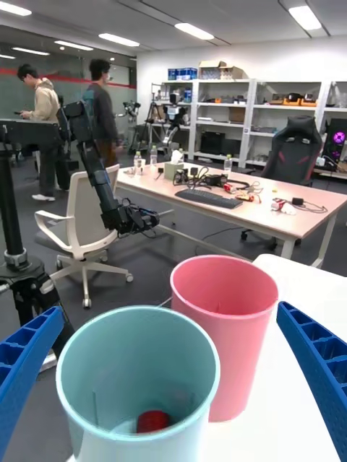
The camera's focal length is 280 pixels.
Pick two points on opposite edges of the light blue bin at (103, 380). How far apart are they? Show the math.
Real size ~ 15.0 cm
Edges: (56, 384), (217, 384)
Size in the image = 217 - 56 = 161 px
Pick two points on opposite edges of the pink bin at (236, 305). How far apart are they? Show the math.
Real size ~ 21.2 cm
Edges: (210, 255), (252, 381)
Size in the image = sqrt((252 - 210)**2 + (381 - 255)**2) = 133 px
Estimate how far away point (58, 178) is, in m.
4.450
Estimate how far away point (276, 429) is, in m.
0.445
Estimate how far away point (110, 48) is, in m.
6.915
